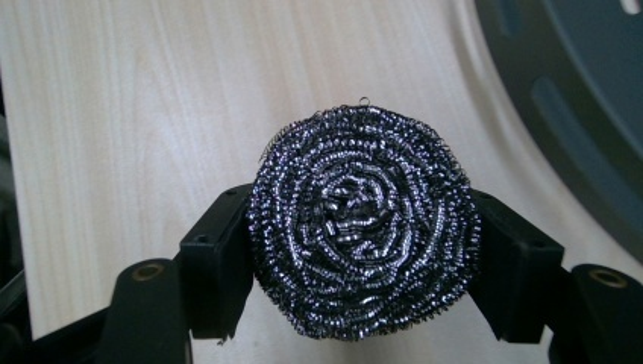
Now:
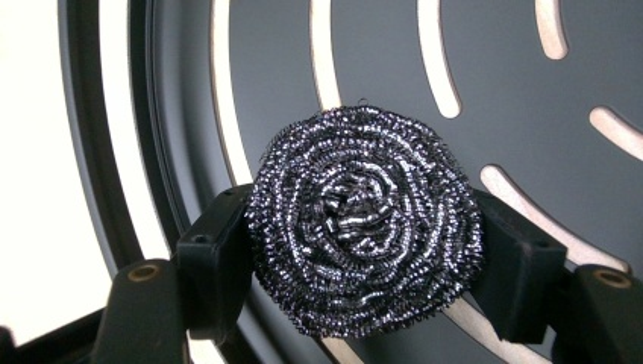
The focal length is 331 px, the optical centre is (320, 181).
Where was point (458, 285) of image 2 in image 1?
on the gripper
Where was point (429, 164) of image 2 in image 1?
moved
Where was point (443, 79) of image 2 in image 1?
out of view
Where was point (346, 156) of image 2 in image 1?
moved
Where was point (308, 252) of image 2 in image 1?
moved
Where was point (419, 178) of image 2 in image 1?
moved
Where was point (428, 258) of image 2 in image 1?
moved
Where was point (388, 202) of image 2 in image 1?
moved
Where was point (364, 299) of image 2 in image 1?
moved
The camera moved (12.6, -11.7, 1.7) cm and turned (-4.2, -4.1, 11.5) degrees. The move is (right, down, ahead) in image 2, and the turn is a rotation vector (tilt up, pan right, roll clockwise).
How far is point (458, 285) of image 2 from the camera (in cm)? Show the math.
Match in image 1: it moves with the camera, so can't triangulate
Depth ≈ 7.0 cm
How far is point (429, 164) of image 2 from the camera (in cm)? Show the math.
Match in image 1: it moved, so can't triangulate
Depth ≈ 6.8 cm
